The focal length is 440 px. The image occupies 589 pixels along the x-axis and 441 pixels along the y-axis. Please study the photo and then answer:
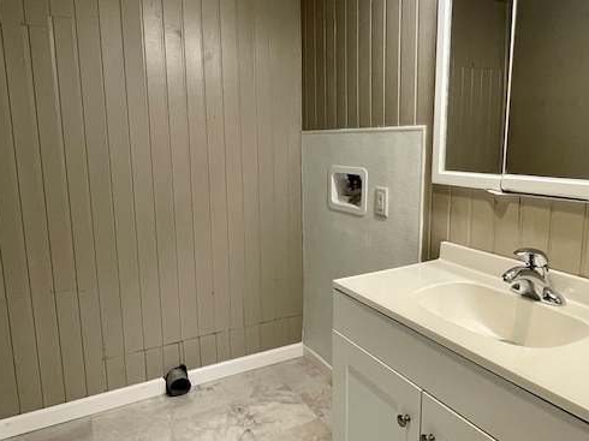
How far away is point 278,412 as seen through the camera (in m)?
2.11

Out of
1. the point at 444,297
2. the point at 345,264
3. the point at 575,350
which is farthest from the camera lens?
the point at 345,264

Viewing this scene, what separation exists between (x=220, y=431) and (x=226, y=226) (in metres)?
0.97

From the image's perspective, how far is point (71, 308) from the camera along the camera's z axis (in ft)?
6.70

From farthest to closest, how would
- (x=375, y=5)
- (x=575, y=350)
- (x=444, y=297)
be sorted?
1. (x=375, y=5)
2. (x=444, y=297)
3. (x=575, y=350)

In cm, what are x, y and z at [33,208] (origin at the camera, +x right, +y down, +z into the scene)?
(-112, -5, 190)

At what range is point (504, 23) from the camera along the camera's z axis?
1308 millimetres

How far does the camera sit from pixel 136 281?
215 cm

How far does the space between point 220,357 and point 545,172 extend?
1854 mm

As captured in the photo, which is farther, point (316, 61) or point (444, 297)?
point (316, 61)

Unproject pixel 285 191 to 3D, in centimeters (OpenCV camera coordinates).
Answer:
(-5, -16, 244)

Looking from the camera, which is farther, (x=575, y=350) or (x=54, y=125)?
(x=54, y=125)

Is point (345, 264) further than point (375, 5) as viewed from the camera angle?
Yes

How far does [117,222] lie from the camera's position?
2064 millimetres

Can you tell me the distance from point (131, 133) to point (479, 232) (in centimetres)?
154

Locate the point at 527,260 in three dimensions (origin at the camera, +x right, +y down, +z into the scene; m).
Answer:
(0.64, 0.11, 1.20)

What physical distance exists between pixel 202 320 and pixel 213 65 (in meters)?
1.30

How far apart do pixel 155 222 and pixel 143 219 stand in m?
0.06

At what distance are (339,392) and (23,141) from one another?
1.60 metres

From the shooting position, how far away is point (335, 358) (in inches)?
57.6

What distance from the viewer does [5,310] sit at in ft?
6.30

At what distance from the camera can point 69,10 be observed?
183 centimetres

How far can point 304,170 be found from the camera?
7.97 ft
